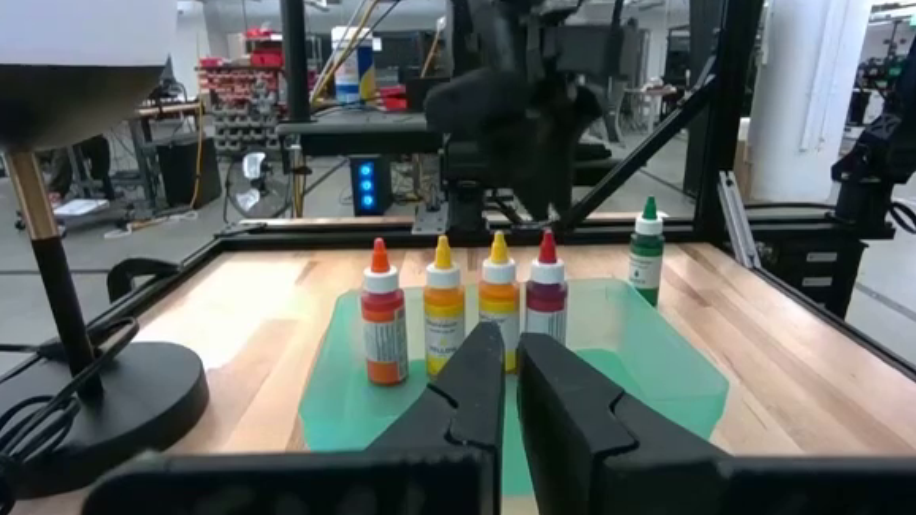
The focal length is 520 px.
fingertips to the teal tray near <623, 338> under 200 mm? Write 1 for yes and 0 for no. 0
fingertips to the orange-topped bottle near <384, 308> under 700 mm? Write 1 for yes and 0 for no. 1
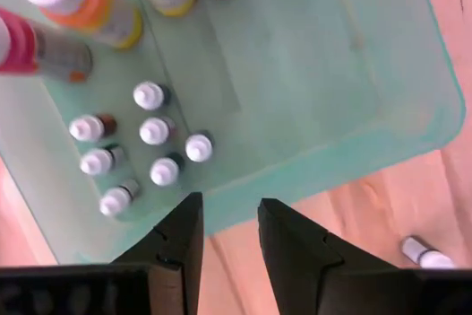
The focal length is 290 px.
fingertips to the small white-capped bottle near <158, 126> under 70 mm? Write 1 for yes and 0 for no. 0
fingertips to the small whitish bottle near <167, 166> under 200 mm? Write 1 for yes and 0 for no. 1
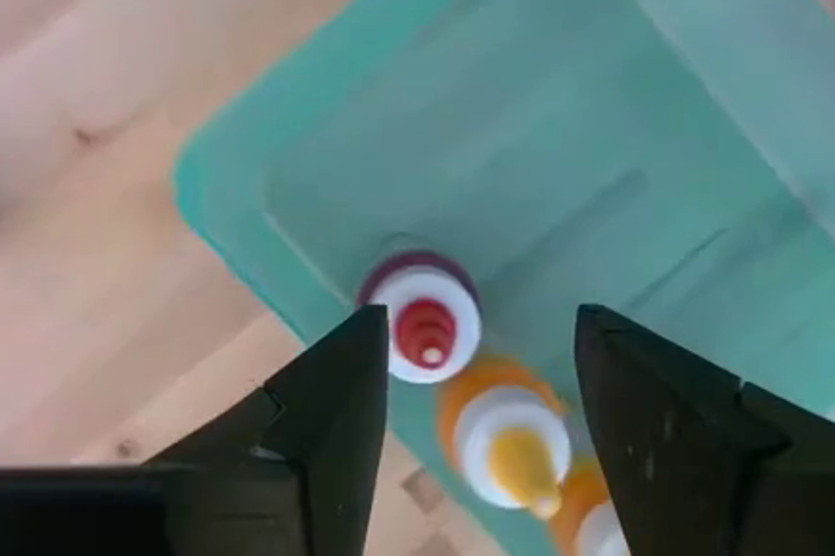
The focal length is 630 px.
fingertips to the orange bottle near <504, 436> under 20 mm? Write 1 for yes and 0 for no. 0
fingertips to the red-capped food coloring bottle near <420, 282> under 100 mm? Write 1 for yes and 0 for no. 1
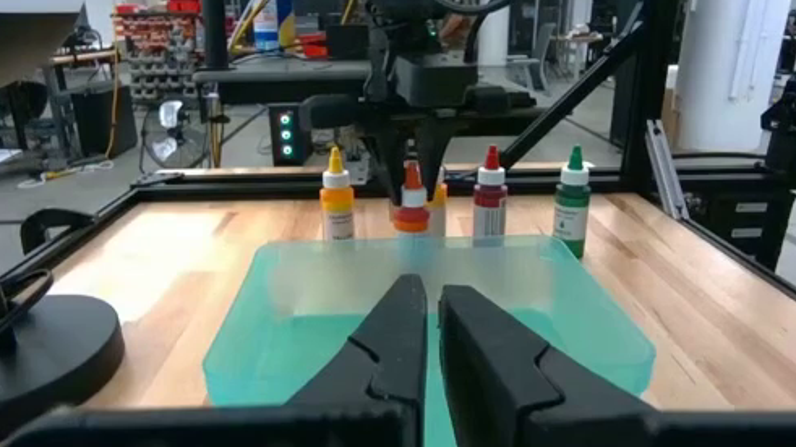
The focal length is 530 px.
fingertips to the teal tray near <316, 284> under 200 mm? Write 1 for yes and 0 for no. 0
